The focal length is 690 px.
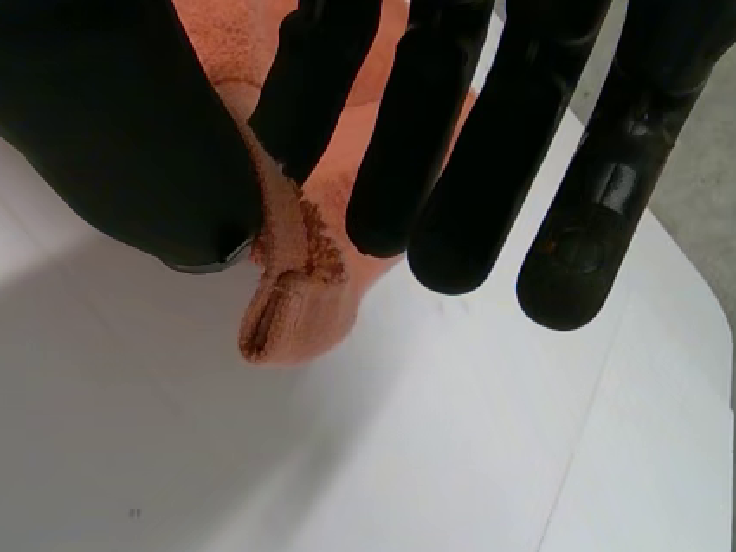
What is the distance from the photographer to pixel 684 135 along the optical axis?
612 mm

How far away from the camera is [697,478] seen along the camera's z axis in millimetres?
402

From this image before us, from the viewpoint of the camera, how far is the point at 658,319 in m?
0.500

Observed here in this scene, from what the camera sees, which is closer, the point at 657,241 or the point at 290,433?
the point at 290,433

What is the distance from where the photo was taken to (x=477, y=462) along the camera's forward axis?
10.68 inches

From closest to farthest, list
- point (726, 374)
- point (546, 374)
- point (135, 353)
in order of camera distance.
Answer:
1. point (135, 353)
2. point (546, 374)
3. point (726, 374)

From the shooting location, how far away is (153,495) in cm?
17.5

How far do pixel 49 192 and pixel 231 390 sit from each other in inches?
3.18

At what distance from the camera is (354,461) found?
22.9 cm

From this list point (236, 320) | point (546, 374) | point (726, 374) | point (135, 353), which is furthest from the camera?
point (726, 374)

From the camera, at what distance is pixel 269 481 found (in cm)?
20.2

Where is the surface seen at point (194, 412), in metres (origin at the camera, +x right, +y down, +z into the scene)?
(-0.051, 0.040, 0.197)

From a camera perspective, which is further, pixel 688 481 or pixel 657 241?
pixel 657 241

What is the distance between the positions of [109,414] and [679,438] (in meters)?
0.354

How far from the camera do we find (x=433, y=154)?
141 millimetres

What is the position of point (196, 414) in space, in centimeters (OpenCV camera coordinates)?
(-5.0, 4.1, 19.7)

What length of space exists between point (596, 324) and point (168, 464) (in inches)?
11.95

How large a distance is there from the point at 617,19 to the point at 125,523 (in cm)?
58.4

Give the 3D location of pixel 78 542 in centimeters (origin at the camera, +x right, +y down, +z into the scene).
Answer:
(-6.9, 6.3, 15.7)

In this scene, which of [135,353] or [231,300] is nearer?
[135,353]

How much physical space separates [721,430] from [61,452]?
1.455 ft

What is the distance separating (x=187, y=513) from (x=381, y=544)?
70 millimetres

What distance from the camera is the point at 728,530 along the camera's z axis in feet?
1.297
